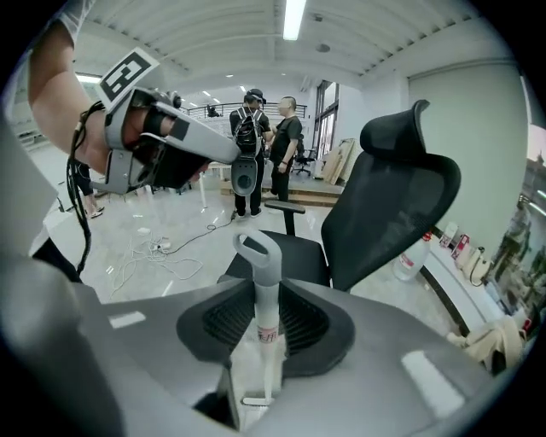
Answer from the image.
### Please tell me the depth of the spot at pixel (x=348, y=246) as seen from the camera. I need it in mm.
417 mm

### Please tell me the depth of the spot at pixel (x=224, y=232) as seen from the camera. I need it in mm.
1574 mm

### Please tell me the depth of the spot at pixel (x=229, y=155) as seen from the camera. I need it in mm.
128 mm

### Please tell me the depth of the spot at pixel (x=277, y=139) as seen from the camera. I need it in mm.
1494 mm

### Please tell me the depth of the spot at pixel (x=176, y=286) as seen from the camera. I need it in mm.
857 mm

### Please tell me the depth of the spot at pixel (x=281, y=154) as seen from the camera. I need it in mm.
1572 mm

